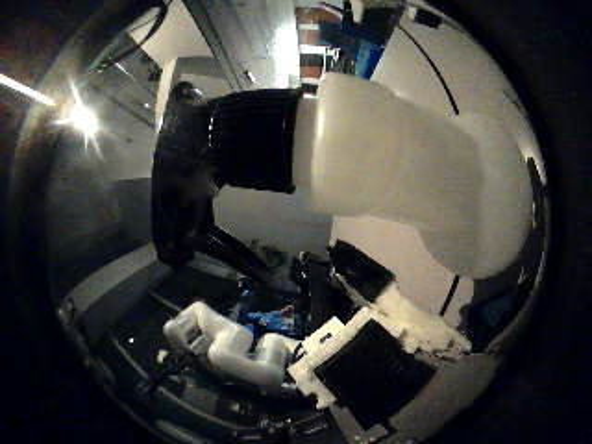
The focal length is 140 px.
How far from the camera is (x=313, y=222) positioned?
1994mm

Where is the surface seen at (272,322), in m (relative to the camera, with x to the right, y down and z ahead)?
(-0.165, 0.748, 0.858)

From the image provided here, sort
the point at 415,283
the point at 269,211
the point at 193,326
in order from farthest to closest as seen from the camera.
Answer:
the point at 269,211, the point at 193,326, the point at 415,283

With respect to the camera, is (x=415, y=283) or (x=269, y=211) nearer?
(x=415, y=283)

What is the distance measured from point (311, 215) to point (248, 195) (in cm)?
93.7

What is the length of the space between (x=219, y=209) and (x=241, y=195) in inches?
18.95

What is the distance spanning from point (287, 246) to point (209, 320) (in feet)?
6.186

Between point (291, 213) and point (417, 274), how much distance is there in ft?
5.946

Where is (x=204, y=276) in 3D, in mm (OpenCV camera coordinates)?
(-1874, 1176, 2422)

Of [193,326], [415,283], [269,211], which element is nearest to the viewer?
[415,283]

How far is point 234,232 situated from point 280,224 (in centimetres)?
80.1

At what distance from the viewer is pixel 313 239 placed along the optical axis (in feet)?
6.885

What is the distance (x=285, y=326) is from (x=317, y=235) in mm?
1387

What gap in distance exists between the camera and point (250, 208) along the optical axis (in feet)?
6.503

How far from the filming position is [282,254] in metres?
2.254

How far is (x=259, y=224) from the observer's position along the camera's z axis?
2.075 m

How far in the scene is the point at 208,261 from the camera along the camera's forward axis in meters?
2.544

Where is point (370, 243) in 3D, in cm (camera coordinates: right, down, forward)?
(22.9, 7.3, 39.3)

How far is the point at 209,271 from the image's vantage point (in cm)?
260.5

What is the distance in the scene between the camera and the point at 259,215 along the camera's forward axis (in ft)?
6.614

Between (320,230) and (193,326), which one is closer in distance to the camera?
(193,326)

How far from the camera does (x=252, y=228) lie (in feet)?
6.921
